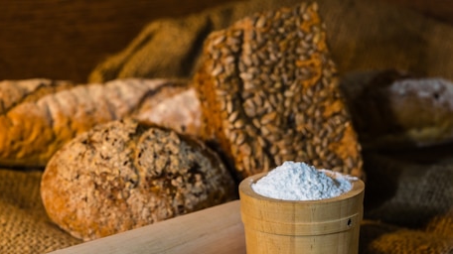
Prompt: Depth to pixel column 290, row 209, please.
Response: around 91 centimetres

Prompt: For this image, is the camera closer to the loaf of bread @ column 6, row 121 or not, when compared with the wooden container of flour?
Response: no

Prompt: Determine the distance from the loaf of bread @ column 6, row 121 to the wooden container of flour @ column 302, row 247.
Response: around 43 centimetres

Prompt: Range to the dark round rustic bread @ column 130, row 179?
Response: around 110 centimetres

